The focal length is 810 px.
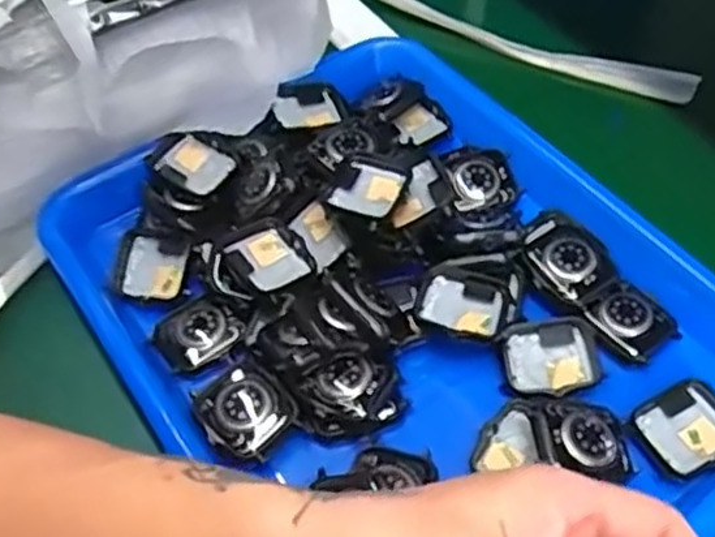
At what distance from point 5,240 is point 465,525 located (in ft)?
1.05

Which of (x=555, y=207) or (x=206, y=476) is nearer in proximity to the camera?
(x=206, y=476)

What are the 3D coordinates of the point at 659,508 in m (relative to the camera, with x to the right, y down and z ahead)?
(0.099, 0.079, 0.261)

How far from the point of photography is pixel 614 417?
0.36 metres

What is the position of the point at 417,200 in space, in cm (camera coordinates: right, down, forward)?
(3.0, -3.4, 40.4)

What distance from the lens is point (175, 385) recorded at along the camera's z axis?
0.38 metres

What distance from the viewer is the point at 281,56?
46.0cm

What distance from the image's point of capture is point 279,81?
47.6cm

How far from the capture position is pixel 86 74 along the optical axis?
0.39m

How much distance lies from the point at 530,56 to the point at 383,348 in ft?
0.84

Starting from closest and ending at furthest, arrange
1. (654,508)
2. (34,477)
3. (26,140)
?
(654,508), (34,477), (26,140)

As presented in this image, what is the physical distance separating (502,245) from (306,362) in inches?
4.51

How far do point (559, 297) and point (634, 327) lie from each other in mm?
38

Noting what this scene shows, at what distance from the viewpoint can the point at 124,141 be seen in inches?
17.47

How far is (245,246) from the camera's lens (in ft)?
1.33

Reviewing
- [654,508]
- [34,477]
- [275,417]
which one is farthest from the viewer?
[275,417]

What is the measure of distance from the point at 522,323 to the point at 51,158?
0.25m

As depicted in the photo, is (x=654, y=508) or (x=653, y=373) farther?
(x=653, y=373)

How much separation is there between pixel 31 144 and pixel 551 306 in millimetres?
269

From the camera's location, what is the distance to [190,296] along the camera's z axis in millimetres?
412

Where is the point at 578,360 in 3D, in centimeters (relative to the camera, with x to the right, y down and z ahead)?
(10.5, 4.3, 37.8)

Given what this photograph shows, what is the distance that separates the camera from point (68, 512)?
11.00 inches

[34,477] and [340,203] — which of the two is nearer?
[34,477]
